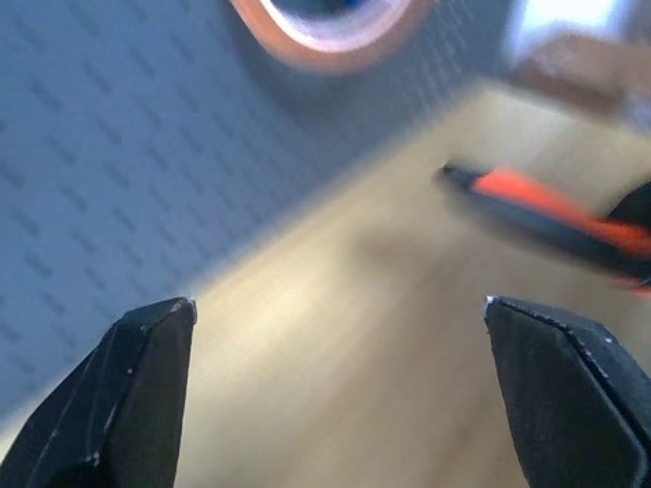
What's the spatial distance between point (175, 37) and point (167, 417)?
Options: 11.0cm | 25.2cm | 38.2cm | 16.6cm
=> 25.2cm
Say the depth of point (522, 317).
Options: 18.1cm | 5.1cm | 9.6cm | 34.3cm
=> 9.6cm
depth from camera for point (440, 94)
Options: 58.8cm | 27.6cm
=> 58.8cm
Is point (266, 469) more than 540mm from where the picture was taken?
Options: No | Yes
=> No
